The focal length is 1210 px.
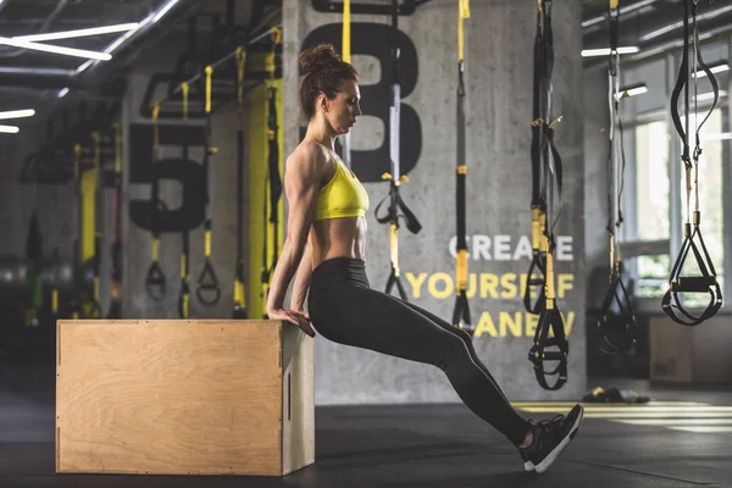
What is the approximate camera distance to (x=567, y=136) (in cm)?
788

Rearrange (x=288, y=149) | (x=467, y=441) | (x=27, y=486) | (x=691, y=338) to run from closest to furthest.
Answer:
(x=27, y=486) < (x=467, y=441) < (x=288, y=149) < (x=691, y=338)

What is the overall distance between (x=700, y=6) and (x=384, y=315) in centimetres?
804

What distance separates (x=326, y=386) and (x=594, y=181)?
349 inches

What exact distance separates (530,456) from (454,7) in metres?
4.48

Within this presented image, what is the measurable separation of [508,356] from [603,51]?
121 inches

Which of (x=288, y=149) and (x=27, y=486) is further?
(x=288, y=149)

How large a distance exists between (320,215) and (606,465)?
1423mm

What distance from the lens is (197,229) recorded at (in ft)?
49.4

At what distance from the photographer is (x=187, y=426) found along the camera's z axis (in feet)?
13.7

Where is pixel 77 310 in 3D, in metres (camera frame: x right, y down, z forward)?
(-3.76, 0.87, 15.73)

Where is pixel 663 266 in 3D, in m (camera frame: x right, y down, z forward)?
(3.56, 0.27, 14.48)

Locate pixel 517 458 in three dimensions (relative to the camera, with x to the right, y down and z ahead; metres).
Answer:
(0.58, 0.82, 4.62)

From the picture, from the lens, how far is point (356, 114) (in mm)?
4082

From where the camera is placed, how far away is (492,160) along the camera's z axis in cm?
782

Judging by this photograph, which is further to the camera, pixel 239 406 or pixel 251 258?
pixel 251 258

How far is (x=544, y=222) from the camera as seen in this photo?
4750mm

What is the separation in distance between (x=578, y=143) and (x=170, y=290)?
7.92 m

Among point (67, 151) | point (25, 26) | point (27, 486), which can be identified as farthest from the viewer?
point (67, 151)

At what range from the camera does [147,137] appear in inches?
572

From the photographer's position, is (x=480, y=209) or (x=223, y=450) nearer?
(x=223, y=450)

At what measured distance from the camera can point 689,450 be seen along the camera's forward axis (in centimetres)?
491

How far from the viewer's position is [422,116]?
305 inches
